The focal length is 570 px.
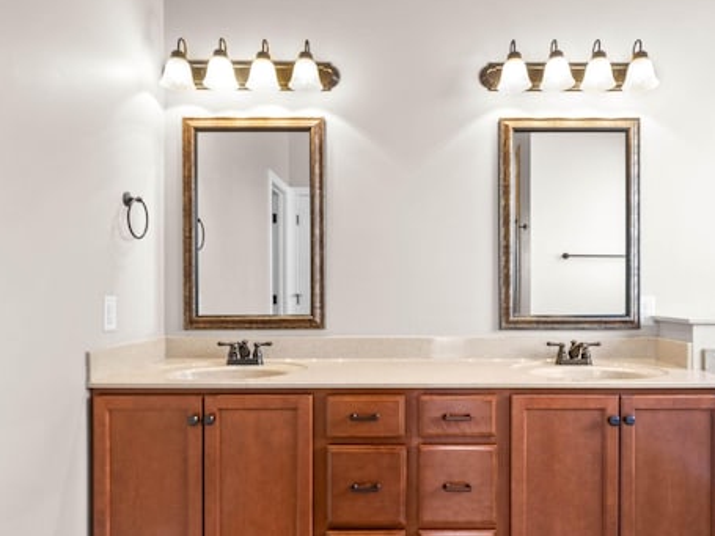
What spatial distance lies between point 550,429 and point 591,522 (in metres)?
0.33

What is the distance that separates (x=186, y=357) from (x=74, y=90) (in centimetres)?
111

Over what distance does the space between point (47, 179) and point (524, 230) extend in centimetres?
171

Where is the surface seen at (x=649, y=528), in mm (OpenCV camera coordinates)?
(957, 856, 1761)

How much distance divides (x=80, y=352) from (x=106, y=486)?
0.44 meters

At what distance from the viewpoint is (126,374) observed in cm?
203

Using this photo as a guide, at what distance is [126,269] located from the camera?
218cm

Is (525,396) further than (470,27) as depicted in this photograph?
No

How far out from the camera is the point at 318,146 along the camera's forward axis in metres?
2.43

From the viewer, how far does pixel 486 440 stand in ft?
6.04

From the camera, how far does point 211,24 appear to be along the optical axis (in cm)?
252

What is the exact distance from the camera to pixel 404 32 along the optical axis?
245 cm

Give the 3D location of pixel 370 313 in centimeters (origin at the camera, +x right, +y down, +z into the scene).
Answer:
(6, 20, 242)

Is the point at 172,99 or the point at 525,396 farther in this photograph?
the point at 172,99

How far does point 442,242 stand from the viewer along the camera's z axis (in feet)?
7.89

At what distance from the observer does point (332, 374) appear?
2.01 meters

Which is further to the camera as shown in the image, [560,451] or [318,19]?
[318,19]

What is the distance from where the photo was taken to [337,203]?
96.2 inches

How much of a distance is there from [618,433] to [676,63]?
1.60m

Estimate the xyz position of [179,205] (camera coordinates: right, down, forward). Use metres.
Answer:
(-0.75, -0.26, 2.51)

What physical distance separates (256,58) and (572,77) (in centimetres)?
129
